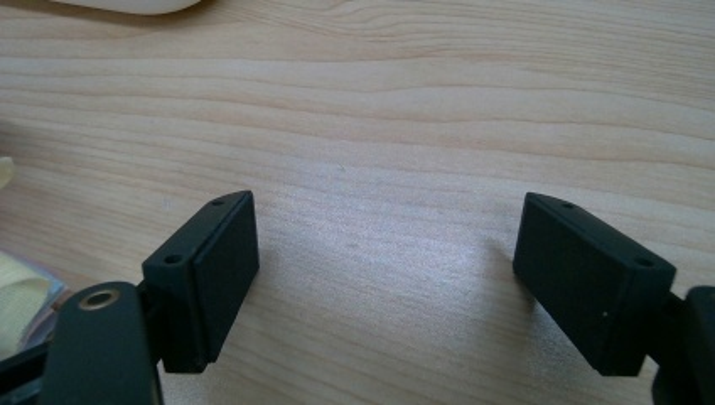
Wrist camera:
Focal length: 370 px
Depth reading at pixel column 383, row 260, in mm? ~102 millimetres.
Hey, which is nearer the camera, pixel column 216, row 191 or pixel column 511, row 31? Pixel column 216, row 191.
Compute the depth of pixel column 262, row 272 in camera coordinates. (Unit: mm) ~101 millimetres.
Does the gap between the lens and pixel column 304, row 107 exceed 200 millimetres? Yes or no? No.
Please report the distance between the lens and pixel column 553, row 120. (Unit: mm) ~126 millimetres.
